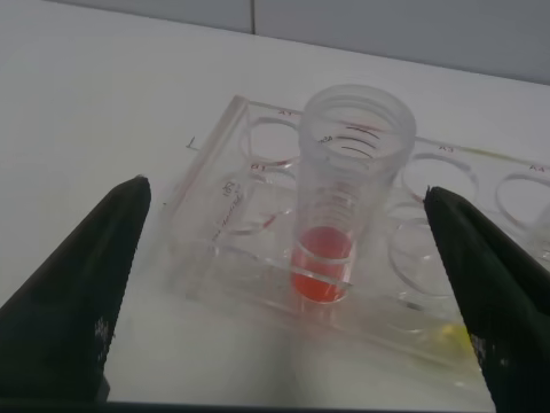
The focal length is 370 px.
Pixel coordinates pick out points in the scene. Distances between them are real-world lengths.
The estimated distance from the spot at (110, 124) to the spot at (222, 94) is 93 mm.
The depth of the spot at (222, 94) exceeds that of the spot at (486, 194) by 68 mm.
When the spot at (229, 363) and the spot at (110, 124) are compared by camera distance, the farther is the spot at (110, 124).
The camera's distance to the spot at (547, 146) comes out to 266 mm.
